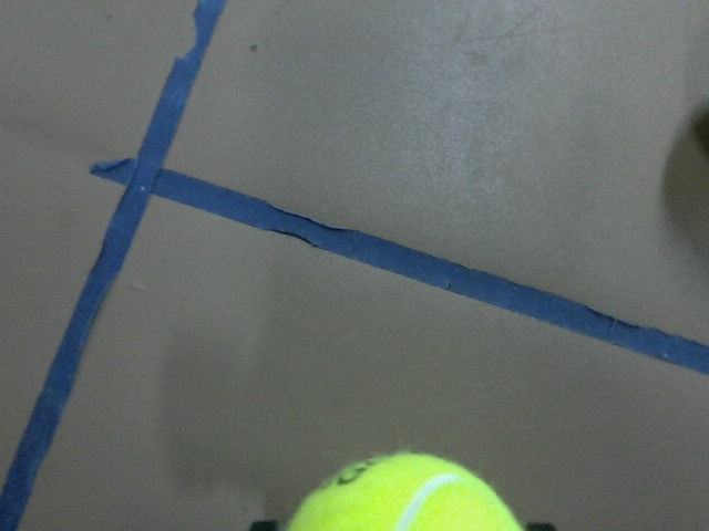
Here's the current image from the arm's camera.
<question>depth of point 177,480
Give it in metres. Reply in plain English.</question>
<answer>From the lens, point 177,480 is about 0.169m away.</answer>
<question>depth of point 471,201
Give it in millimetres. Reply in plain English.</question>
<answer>Point 471,201 lies at roughly 182mm from the camera.</answer>
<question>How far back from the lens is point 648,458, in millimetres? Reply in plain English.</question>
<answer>From the viewpoint of this photo, point 648,458 is 172mm away.</answer>
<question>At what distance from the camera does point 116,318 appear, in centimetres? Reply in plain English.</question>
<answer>The depth of point 116,318 is 17.6cm.</answer>
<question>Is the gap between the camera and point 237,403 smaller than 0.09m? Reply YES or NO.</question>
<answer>NO.</answer>
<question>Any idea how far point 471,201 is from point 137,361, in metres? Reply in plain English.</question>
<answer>Straight-line distance, point 471,201 to point 137,361: 0.128m.</answer>
